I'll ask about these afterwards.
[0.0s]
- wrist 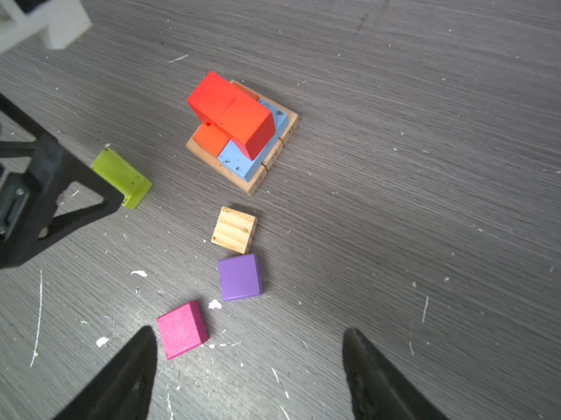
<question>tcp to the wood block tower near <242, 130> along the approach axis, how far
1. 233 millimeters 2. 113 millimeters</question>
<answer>2</answer>
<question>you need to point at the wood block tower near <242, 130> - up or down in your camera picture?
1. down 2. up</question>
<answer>2</answer>
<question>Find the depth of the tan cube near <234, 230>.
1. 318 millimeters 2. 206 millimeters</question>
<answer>2</answer>
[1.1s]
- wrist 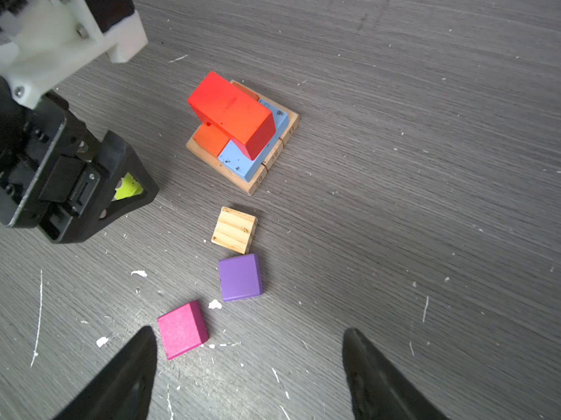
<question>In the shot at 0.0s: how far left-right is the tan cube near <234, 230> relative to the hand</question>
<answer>Left 11 millimeters.</answer>
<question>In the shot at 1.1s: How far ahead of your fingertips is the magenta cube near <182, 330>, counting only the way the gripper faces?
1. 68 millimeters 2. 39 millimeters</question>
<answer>1</answer>
